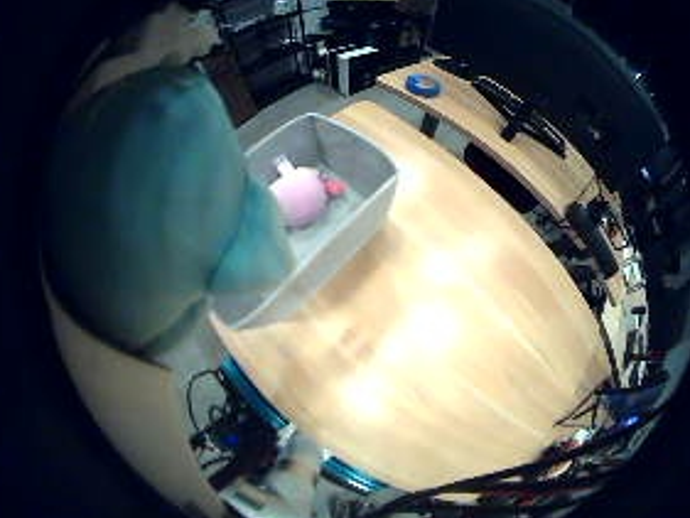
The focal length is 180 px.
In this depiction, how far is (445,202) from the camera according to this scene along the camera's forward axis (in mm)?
383

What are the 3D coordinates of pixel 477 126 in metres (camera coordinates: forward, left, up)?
(0.350, -0.376, 0.373)

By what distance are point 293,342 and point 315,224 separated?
0.795 feet

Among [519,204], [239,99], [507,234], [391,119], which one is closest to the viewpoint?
[507,234]

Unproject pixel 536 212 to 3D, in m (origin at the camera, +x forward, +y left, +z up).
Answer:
(1.004, -1.626, 0.330)

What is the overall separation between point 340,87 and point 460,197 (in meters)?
2.06

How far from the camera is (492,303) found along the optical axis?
1.065 feet

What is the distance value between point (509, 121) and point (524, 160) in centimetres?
12.4

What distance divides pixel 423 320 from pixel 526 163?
1.710ft

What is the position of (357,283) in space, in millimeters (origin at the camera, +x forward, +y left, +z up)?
(369, -24, -50)

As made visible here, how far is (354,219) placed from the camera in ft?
0.78

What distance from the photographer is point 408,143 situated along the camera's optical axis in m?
0.43

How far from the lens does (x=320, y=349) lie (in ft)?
1.15

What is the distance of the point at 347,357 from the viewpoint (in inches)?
13.47

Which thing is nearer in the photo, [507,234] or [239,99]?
[507,234]

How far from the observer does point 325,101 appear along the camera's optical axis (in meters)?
1.52

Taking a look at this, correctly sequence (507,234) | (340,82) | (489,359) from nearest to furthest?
(489,359) → (507,234) → (340,82)

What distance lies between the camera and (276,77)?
1496mm

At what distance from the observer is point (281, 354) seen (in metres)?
0.35

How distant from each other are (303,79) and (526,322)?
288.0 centimetres

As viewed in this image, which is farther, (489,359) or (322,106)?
(322,106)

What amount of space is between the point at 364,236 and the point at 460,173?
33.5 centimetres

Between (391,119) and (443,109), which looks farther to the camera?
(391,119)
